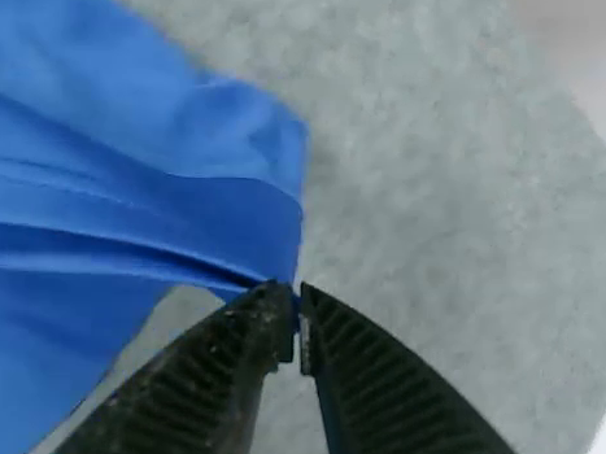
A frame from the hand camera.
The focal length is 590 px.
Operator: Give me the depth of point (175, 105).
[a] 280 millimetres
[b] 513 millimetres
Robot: [a] 280 millimetres
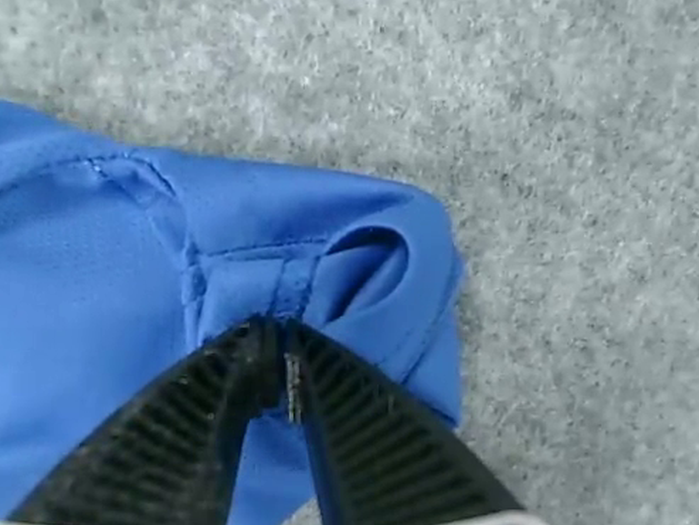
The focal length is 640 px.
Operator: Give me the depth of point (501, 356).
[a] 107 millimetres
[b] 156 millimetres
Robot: [b] 156 millimetres
